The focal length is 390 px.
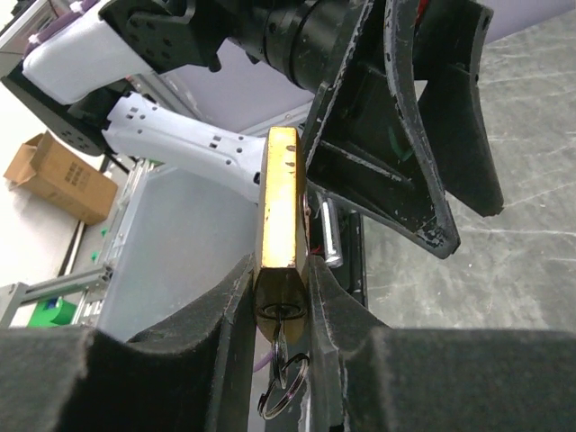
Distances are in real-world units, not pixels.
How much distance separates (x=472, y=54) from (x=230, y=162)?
0.888 ft

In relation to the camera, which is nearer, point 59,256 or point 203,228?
point 203,228

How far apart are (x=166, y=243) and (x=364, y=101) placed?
615 mm

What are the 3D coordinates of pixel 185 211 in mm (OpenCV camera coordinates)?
(-194, -8, 747)

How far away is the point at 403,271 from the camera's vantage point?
449 mm

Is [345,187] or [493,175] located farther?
[493,175]

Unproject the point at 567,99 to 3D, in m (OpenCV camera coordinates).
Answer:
(0.336, -0.140, 0.455)

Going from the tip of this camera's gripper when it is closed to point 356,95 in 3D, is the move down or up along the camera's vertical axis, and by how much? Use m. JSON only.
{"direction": "up", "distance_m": 0.073}

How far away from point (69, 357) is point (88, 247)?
2.994m

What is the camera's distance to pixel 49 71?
0.372 metres

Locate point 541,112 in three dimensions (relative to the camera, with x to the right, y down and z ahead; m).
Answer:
(0.310, -0.127, 0.465)

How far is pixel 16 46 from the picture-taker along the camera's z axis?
2.135 feet

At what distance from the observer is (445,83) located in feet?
0.756

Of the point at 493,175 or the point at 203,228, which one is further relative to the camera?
the point at 203,228

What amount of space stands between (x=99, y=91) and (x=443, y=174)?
0.389 metres

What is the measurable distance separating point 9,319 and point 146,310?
15.53 inches

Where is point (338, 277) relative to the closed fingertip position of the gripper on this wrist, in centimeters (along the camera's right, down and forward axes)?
(6.5, 5.8, 33.3)

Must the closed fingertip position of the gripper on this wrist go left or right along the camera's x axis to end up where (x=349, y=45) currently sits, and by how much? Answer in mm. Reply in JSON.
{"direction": "right", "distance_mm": 27}

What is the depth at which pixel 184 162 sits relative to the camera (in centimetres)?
45.1

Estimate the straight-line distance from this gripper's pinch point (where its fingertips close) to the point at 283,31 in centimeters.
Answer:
14.1

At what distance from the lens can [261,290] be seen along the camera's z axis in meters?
0.111

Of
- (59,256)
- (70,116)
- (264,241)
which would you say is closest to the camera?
(264,241)

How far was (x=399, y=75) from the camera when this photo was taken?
0.510ft

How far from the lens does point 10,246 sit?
7.674 feet

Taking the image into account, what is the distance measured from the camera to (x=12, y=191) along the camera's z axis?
243.0 centimetres

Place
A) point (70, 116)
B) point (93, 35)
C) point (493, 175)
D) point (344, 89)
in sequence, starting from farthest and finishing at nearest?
point (70, 116) → point (93, 35) → point (493, 175) → point (344, 89)

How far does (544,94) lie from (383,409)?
564 mm
